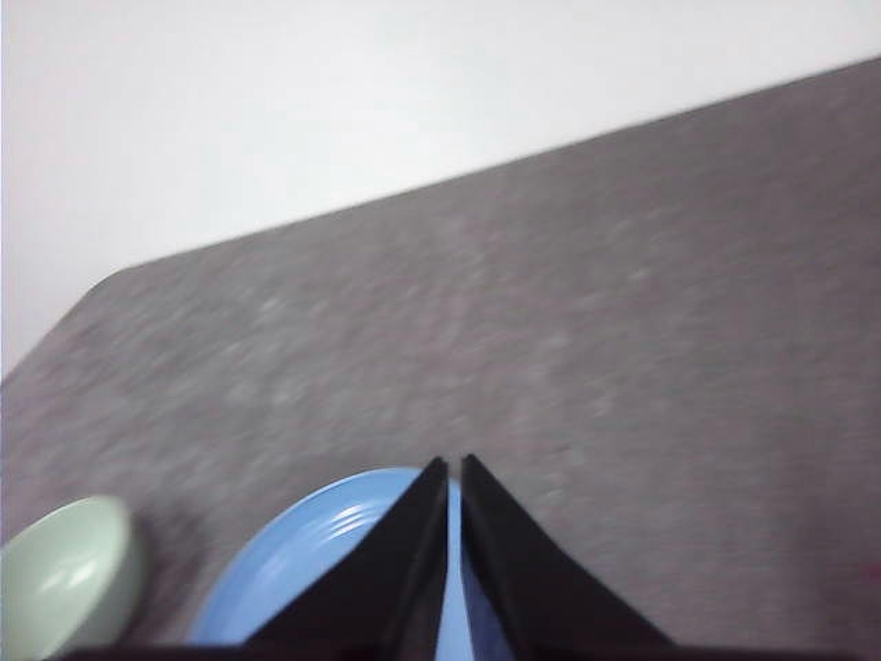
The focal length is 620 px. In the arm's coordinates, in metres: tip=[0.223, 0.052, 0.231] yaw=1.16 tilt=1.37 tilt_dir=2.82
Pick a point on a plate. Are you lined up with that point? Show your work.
Plate: pixel (309, 552)
Where the gripper would land if lowered vertically: below the image
Offset right in the image ≈ -0.184 m
Offset up in the image ≈ 0.164 m
Image right, in the arm's axes = (cos(yaw), sin(yaw)) = (cos(1.16), sin(1.16)) = (0.399, 0.917)
Image up, in the arm's axes = (-sin(yaw), cos(yaw)) = (-0.917, 0.399)
Move = offset right * image right + offset up * image up = -0.184 * (0.399, 0.917) + 0.164 * (-0.917, 0.399) = (-0.224, -0.103) m
Goal = tip + move = (0.223, 0.052) + (-0.224, -0.103) = (-0.001, -0.051) m
Length of the move = sqrt((-0.224)^2 + (-0.103)^2) = 0.247 m
Lined up (within 0.02 m)? 0.247 >= 0.02, so no
